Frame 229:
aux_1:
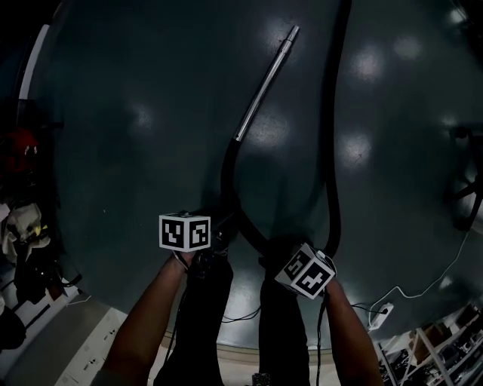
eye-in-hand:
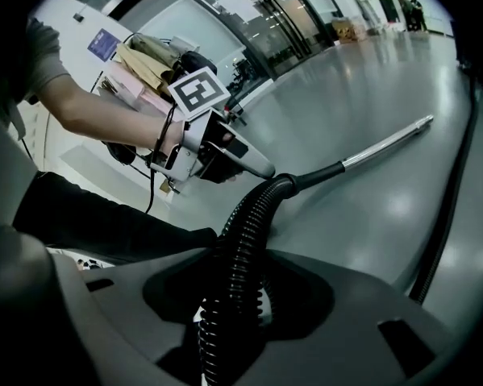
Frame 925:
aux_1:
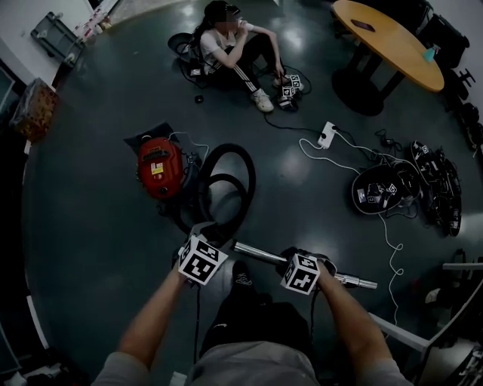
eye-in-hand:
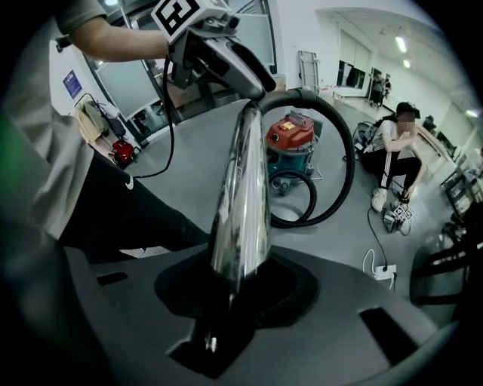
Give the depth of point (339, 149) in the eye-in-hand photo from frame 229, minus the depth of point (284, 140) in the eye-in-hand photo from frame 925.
-20.5 centimeters
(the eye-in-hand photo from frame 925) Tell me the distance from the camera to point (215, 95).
about 205.7 centimeters
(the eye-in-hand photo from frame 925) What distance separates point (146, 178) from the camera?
about 125.9 centimeters
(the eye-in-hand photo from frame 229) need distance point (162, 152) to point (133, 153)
about 152.7 centimeters
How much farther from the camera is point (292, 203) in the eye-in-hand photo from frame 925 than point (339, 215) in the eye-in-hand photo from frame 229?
49.3 centimeters
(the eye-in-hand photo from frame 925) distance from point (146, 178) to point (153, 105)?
about 171.1 centimeters
